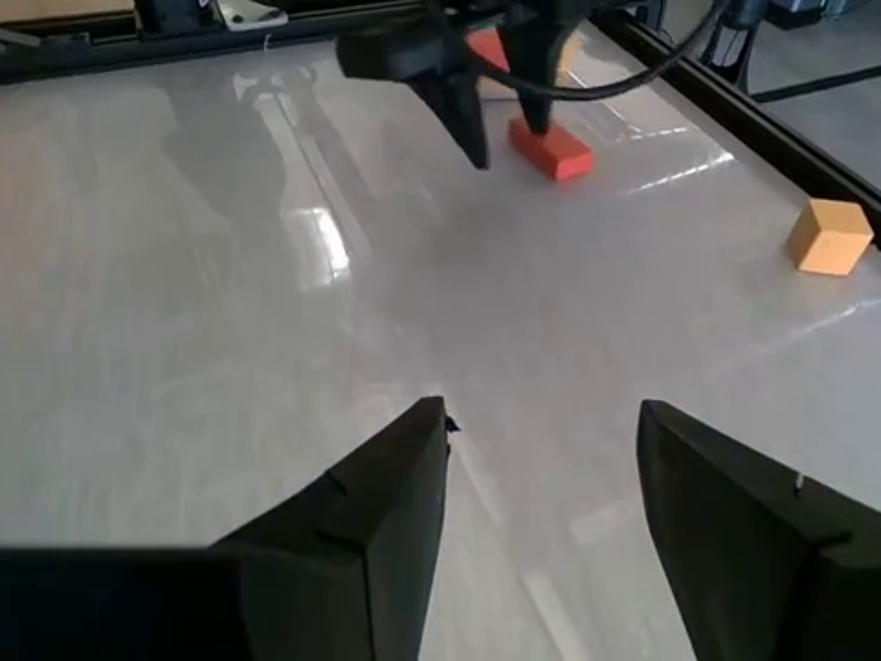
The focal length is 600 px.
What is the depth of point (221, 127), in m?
0.437
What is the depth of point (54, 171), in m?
0.394
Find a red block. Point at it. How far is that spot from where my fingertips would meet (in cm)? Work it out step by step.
Where the fingertips would meet: at (537, 432), depth ≈ 10.9 cm
Red block: at (557, 149), depth ≈ 40.5 cm
Ahead = object depth − fingertip depth = 40.5 − 10.9 = 29.6 cm
Right of the fingertips ≈ 4.2 cm
Down from the fingertips ≈ -14.1 cm
Distance = √(ahead² + right² + down²) = √(29.6² + 4.2² + (-14.1)²) = 33.1 cm
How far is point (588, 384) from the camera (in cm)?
29.5
